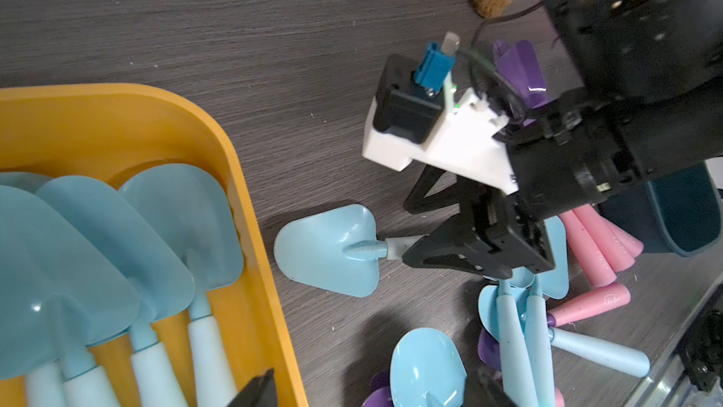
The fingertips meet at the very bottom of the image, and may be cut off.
Distance of the blue shovel located at [426, 369] from the gripper fingertips? Reply in plain English.
Approximately 16.2 cm.
For the fingers to point straight at the yellow box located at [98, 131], how much horizontal and vertical travel is needed? Reply in plain English.
Jog 15.1 cm left and 5.7 cm up.
Along the direction of approach, how far does the pale shovel handle located at [216, 391] lie ahead of the tips? Reply in plain English.
Approximately 5.2 cm.
Q: lateral offset of the pale shovel handle located at [216, 391] from the end effector's fingertips. Reply in plain English.
8.7 cm left, approximately.
If the gripper moves 5 cm in the direction it points, is it still short of the yellow box, or not? Yes or no?
yes
